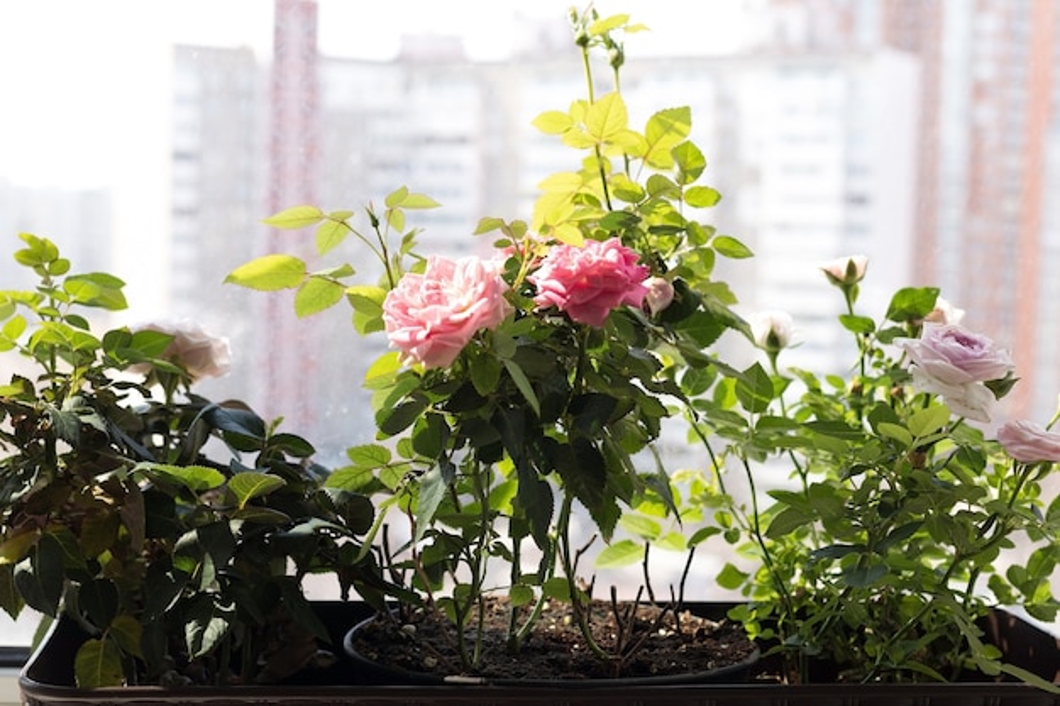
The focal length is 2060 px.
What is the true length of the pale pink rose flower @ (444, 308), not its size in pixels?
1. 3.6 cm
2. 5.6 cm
2. 5.6 cm
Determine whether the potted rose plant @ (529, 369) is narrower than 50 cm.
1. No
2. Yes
2. Yes
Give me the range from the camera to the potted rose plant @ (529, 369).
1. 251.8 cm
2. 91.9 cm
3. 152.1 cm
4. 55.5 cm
2. 91.9 cm
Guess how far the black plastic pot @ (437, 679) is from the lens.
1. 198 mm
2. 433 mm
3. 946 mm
3. 946 mm
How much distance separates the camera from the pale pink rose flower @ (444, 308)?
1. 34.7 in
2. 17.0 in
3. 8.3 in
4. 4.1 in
1. 34.7 in
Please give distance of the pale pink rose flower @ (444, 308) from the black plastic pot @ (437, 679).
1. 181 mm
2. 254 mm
1. 181 mm
